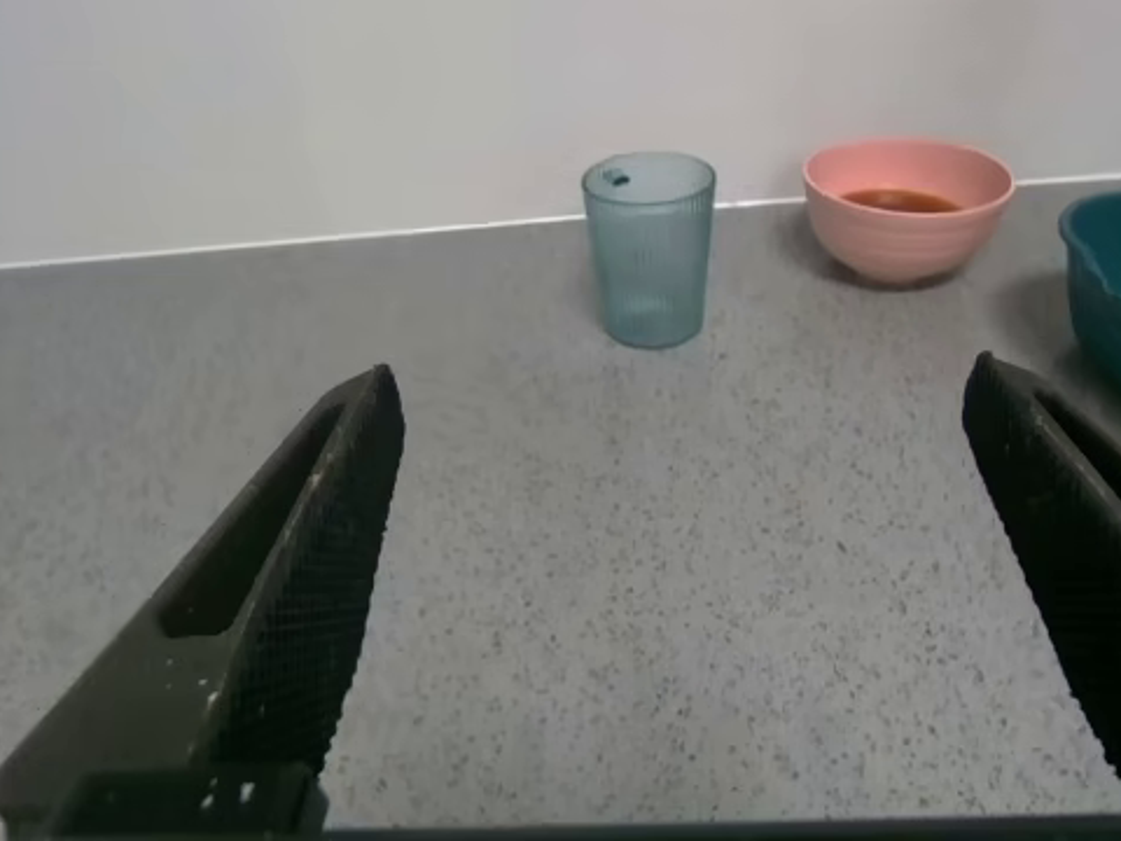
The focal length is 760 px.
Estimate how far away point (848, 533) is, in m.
0.381
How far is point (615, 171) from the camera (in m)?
0.506
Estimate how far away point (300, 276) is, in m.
0.630
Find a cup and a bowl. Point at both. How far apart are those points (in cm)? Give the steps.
Cup: at (650, 248), depth ≈ 46.1 cm
Bowl: at (909, 227), depth ≈ 49.7 cm
Gap across the image ≈ 17.4 cm
Depth gap = 49.7 - 46.1 = 3.6 cm
Distance = sqrt(gap across the image^2 + depth gap^2) = sqrt(17.4^2 + 3.6^2) = 17.8 cm
